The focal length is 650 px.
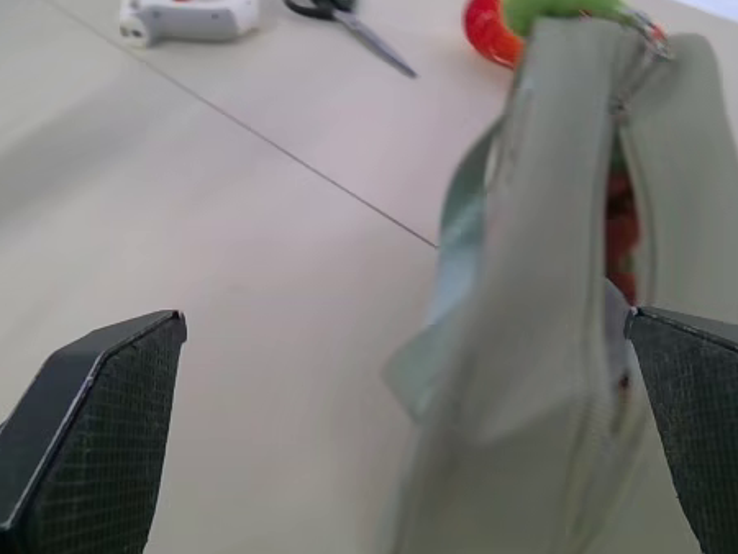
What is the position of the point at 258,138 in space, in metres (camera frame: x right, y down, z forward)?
(-0.082, -0.103, 0.482)

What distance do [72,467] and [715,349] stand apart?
75 mm

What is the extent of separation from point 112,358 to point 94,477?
0.047ft

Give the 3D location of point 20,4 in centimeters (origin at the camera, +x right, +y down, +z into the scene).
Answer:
(-32.9, -25.8, 60.4)

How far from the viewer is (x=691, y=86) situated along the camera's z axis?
23.1 centimetres

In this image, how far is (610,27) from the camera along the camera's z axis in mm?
240

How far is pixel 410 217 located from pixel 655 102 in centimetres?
21.3

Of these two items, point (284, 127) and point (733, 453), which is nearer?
point (733, 453)

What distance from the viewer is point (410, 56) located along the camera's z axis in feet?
1.831

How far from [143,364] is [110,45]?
55.6 centimetres

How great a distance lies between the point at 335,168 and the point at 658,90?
26.4cm

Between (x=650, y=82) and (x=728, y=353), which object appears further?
(x=650, y=82)

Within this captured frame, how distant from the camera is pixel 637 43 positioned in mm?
236

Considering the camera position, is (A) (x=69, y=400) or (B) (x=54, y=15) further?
(B) (x=54, y=15)

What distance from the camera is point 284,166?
18.16 inches

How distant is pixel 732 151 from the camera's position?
0.765 ft

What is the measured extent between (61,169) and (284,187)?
0.526ft

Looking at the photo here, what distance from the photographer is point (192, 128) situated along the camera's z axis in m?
0.489

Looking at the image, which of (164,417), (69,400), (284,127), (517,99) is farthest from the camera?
(284,127)

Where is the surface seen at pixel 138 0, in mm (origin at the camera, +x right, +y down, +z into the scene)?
(-198, -238, 555)

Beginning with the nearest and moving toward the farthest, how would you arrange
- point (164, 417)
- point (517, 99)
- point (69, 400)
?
point (69, 400) → point (164, 417) → point (517, 99)

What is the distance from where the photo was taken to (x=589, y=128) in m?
0.214

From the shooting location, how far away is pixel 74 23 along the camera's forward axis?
0.583 meters
